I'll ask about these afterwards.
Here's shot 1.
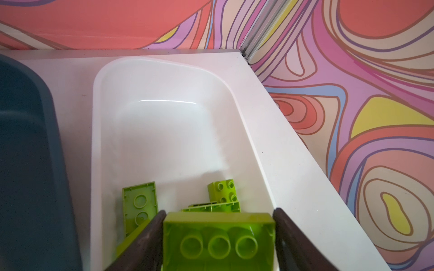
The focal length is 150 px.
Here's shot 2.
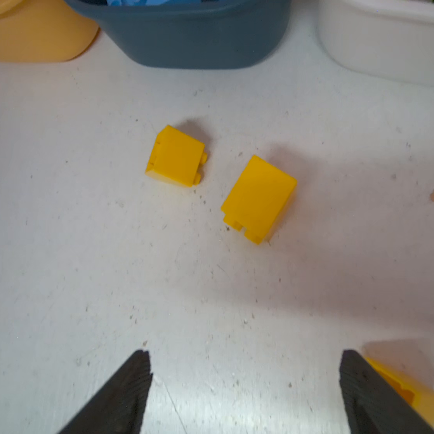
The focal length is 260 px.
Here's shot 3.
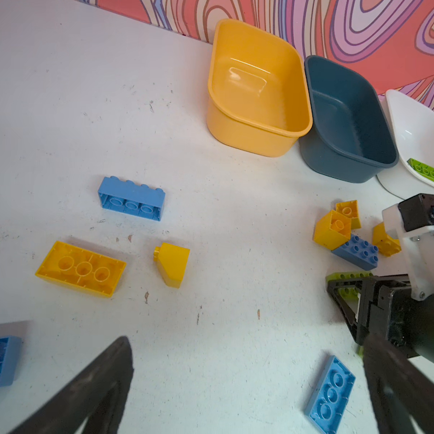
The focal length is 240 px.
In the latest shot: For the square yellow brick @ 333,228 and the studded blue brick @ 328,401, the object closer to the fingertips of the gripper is the studded blue brick.
